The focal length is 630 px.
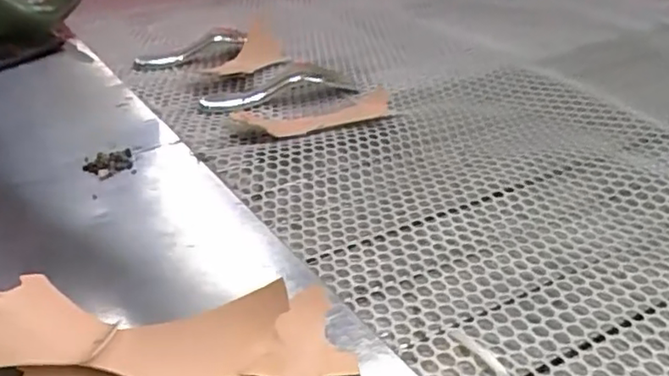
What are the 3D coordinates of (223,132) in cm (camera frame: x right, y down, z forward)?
(-14.2, -7.1, 79.5)

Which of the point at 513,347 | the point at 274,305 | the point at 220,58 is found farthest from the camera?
the point at 220,58

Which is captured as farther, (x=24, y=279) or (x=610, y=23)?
(x=610, y=23)

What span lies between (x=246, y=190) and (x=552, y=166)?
0.347m

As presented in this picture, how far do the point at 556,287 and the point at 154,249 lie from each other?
34.0 cm

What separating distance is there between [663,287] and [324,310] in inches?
11.10

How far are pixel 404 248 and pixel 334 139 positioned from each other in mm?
226

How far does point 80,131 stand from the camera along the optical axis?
2.601 ft

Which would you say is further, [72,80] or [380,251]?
[72,80]

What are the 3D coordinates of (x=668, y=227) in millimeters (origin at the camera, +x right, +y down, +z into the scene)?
(312, 37, 605)

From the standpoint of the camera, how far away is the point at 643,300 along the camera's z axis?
0.511 metres

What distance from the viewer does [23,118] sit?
0.810 metres

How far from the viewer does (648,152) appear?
73.2cm

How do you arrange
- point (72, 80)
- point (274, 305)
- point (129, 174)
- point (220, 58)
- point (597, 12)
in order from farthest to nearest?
point (597, 12), point (220, 58), point (72, 80), point (129, 174), point (274, 305)

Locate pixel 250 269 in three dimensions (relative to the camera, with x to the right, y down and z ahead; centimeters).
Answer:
(-6.9, 6.7, 50.5)

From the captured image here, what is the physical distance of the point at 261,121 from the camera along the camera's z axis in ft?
2.578

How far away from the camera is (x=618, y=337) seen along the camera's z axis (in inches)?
18.77

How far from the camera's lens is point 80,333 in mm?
417

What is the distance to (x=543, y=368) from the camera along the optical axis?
0.448 metres

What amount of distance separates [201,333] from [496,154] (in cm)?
46.5

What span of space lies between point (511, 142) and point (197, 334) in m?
0.508

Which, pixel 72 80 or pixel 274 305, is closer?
pixel 274 305

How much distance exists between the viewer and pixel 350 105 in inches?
33.74
